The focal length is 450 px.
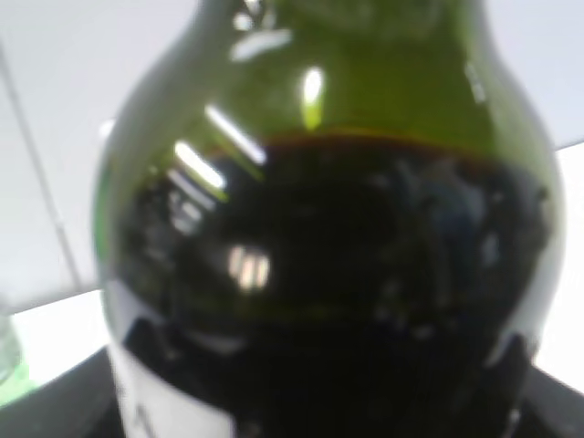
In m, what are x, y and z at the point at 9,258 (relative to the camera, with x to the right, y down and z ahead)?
(-0.250, 0.046, 0.396)

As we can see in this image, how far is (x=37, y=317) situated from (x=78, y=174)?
12.5cm

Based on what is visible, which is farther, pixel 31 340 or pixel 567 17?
pixel 567 17

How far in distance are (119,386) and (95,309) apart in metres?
0.34

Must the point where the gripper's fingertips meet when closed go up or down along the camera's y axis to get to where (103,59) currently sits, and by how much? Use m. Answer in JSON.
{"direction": "up", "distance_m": 0.144}

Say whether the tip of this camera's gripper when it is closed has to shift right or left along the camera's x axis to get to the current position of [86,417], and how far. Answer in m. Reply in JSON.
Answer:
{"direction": "left", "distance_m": 0.032}

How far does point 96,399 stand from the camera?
7.0 centimetres

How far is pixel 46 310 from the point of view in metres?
0.39

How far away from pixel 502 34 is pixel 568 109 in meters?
0.17

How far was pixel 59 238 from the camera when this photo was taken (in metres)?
0.40

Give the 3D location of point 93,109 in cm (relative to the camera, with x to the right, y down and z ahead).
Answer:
(-16.1, -7.7, 36.1)

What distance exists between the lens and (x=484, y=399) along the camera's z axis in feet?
0.26

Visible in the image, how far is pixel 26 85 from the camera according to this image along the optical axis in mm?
338

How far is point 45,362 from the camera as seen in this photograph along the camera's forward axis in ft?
1.10

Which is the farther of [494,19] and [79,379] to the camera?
[494,19]

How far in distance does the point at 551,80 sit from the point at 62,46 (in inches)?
21.83

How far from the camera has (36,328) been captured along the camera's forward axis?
369mm

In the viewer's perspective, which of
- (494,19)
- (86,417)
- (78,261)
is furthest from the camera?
(494,19)

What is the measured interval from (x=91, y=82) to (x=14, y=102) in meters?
0.06

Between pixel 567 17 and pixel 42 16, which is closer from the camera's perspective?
pixel 42 16

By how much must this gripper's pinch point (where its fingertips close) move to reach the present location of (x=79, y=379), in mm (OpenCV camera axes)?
(-39, -3, -43)

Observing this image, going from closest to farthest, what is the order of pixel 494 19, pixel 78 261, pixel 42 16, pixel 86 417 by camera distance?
pixel 86 417 < pixel 42 16 < pixel 78 261 < pixel 494 19

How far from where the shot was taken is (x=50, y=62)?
336 mm

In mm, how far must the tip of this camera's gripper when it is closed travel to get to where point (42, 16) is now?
316

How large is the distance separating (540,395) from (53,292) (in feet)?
1.42

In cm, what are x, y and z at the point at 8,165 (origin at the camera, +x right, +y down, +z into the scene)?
(-22.9, -3.2, 36.1)

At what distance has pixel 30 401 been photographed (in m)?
0.07
